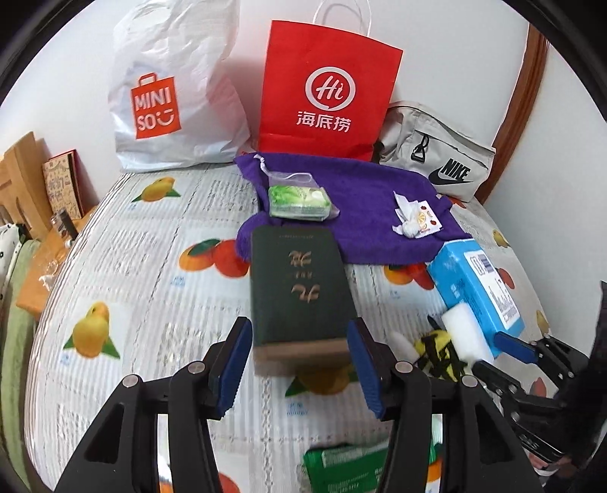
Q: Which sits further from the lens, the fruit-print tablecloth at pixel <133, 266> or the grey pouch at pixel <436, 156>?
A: The grey pouch
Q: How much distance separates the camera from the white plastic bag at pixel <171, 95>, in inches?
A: 8.8 inches
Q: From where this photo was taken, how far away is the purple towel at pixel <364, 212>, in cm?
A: 34.8 centimeters
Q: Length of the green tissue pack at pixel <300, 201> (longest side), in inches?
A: 3.0 inches
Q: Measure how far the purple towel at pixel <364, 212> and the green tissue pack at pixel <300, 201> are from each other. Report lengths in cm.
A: 12.2 centimeters
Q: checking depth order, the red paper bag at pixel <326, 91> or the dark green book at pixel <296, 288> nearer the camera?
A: The dark green book
